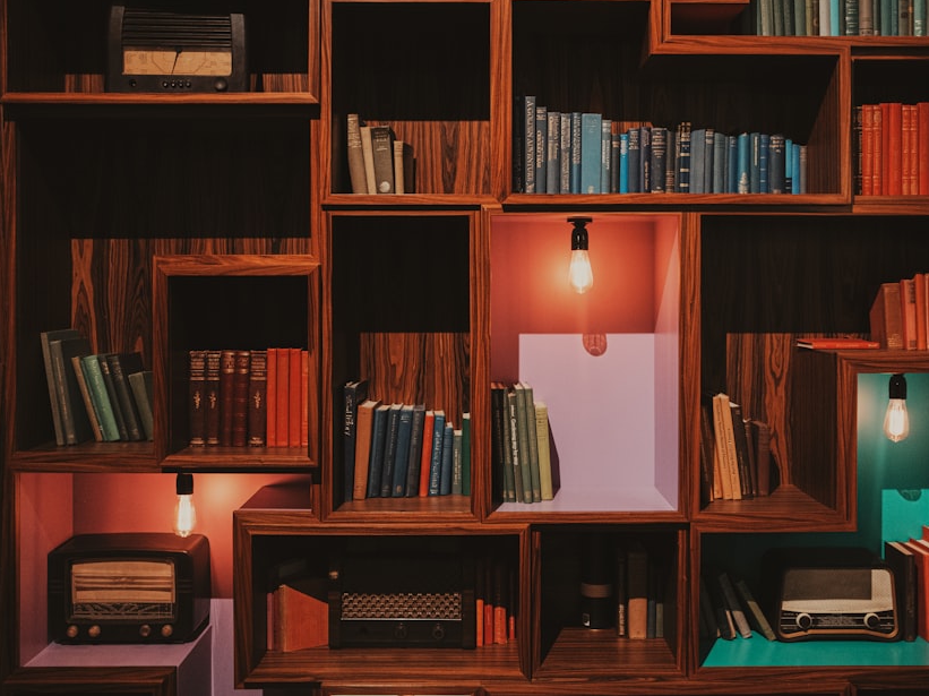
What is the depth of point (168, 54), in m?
2.09
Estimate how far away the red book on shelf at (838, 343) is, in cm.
222.2
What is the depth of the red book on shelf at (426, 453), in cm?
216.4
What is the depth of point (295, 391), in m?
2.11
